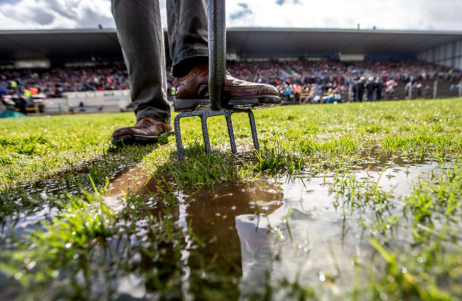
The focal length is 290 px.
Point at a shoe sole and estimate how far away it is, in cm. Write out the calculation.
Location: (230, 103)
Endpoints: (173, 104), (280, 102)
Size in pixels = √((280 - 173)² + (104 - 102)²) = 107 px
True size ≈ 27.9 cm
Depth = focal length × true size / size in pixels = 290 × 27.9 / 107 = 75.6 cm
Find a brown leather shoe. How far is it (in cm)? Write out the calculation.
Location: (231, 91)
Endpoints: (177, 88), (278, 95)
Size in pixels = √((278 - 177)² + (95 - 88)²) = 101 px
True size ≈ 26.1 cm
Depth = focal length × true size / size in pixels = 290 × 26.1 / 101 = 74.9 cm
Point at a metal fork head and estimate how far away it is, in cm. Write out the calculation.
Location: (205, 129)
Endpoints: (175, 129), (254, 124)
Size in pixels = √((254 - 175)² + (129 - 124)²) = 79 px
True size ≈ 20.8 cm
Depth = focal length × true size / size in pixels = 290 × 20.8 / 79 = 76.4 cm
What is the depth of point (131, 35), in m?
1.034
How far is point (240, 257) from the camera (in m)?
0.376
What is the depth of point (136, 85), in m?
1.124
